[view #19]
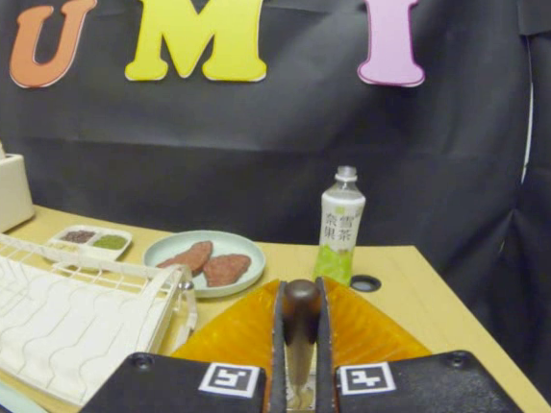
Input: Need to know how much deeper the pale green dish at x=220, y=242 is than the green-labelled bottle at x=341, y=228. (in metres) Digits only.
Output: 0.191
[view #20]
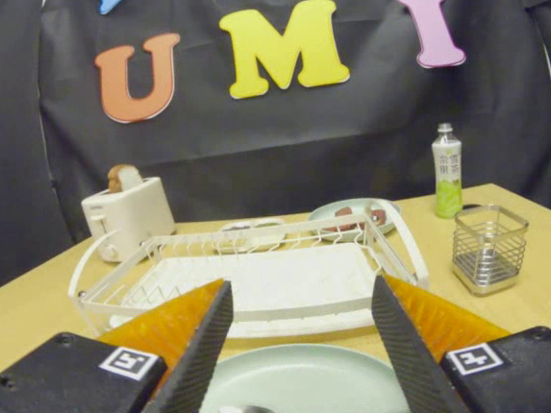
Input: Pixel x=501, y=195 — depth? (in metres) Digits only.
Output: 0.617
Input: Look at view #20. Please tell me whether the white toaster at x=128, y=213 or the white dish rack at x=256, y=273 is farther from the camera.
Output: white toaster
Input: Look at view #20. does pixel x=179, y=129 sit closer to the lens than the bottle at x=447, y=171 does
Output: nope
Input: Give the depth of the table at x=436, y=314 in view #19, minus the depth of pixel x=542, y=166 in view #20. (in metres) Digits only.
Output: -0.316
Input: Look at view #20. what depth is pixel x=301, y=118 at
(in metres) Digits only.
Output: 0.798
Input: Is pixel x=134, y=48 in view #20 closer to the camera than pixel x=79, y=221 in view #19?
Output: nope
